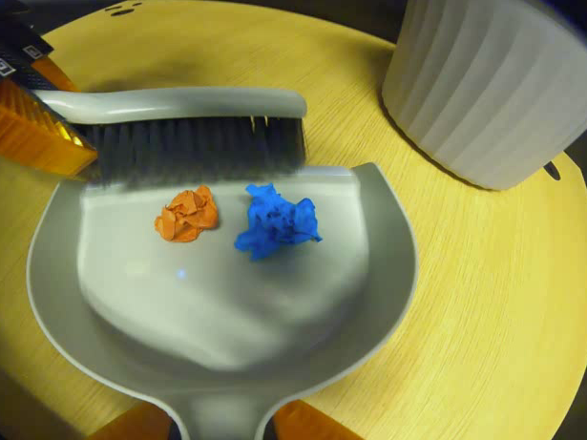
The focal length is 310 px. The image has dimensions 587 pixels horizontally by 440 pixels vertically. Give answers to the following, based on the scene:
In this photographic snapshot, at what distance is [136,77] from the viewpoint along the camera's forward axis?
0.289 m

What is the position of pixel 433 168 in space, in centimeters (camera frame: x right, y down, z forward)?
(14.5, -6.2, 28.5)

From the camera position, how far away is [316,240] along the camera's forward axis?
0.193 metres

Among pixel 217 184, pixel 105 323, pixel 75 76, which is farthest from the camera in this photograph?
pixel 75 76

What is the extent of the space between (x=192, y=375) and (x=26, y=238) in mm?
186

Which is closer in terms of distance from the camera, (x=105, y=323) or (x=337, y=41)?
(x=105, y=323)

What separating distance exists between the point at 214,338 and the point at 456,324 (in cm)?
18.9

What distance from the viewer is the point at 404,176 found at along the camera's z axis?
271 mm

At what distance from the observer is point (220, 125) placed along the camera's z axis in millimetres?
172

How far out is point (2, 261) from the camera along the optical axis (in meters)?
0.160

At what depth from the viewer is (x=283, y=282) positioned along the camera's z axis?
18.0 centimetres

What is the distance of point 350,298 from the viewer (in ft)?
0.581

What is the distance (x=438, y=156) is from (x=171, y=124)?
0.781 ft

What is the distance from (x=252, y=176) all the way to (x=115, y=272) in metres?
0.114

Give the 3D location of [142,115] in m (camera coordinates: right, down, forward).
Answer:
(-0.077, -0.068, 0.143)

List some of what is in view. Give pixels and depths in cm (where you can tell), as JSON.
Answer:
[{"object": "broom", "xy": [180, 132], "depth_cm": 16.3}, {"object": "grey dustpan", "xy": [219, 307], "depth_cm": 16.5}, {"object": "bin", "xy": [486, 88]}, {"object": "crumpled orange scrap", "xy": [186, 214], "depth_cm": 17.8}, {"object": "crumpled blue scrap", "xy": [276, 220], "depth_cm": 18.4}]

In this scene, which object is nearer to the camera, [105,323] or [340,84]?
[105,323]

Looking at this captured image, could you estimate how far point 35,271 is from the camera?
113 mm
